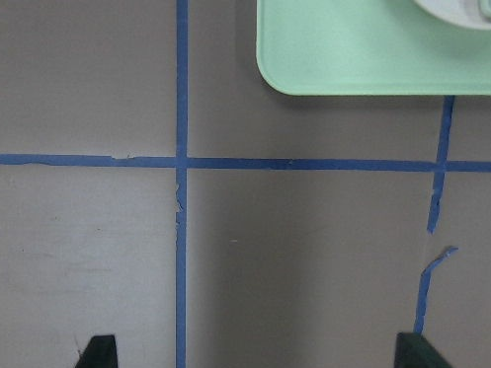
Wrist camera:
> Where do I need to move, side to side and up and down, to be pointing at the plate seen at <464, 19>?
18.7 cm right and 16.9 cm up.
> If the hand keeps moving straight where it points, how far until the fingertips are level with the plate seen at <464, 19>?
Still 27.3 cm.
